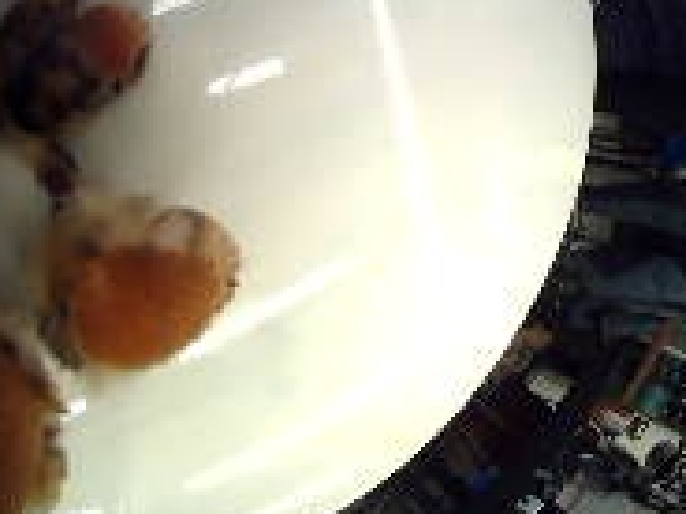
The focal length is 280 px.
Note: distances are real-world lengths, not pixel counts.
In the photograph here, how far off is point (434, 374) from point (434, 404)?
0.133 feet

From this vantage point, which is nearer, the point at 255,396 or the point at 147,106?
the point at 147,106

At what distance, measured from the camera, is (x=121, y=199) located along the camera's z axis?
7.5cm

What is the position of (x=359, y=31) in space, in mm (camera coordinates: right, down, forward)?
(5, -88, 87)

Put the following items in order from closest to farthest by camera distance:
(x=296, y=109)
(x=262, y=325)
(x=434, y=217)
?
(x=296, y=109) → (x=262, y=325) → (x=434, y=217)

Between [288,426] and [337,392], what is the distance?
0.034m

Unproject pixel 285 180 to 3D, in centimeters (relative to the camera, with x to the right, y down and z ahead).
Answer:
(-2.2, -2.8, 9.8)

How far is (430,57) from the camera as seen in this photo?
10.3 centimetres

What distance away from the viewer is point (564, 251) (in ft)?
3.234

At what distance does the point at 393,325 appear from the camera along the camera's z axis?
5.91 inches

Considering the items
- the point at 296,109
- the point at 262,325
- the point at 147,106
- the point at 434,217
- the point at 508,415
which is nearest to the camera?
the point at 147,106

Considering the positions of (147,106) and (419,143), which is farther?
(419,143)

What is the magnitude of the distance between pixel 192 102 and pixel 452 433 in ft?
5.894

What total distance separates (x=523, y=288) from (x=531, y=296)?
25 mm

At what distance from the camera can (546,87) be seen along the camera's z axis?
143 millimetres

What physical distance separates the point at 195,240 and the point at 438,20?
13.8 cm

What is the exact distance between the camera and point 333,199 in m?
0.109

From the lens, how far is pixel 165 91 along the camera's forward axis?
70 mm

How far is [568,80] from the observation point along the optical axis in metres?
0.154

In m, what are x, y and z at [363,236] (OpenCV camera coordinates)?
(0.009, -0.009, 0.122)

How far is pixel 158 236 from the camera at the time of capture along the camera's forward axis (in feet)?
0.132

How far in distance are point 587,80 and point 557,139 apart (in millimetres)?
100
